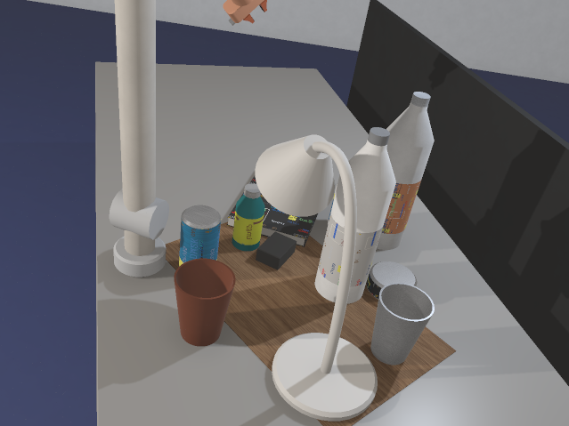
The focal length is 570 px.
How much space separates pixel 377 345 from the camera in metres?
0.890

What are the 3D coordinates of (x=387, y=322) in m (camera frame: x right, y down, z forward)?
(0.152, 0.162, 0.846)

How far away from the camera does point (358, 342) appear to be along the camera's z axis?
92.5cm

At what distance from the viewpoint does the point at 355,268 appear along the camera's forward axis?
37.45 inches

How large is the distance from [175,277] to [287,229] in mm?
342

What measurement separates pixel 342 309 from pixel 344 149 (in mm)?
769

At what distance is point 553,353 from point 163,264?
78.1 centimetres

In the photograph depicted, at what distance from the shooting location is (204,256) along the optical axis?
3.133 ft

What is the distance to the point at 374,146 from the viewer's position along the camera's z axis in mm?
856

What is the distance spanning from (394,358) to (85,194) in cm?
178.4

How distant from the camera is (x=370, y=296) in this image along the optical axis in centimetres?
102.3

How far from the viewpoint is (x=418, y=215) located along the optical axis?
4.167ft

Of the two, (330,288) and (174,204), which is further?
(174,204)

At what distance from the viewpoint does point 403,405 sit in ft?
2.745

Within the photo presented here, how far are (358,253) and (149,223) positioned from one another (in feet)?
1.121

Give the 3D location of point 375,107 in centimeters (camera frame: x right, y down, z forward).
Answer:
(29.1, -34.0, 185.4)

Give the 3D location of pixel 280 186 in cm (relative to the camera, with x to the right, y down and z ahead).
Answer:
(-0.5, -3.8, 81.4)

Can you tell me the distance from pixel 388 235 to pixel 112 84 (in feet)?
3.080

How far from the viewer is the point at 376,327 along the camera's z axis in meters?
0.881
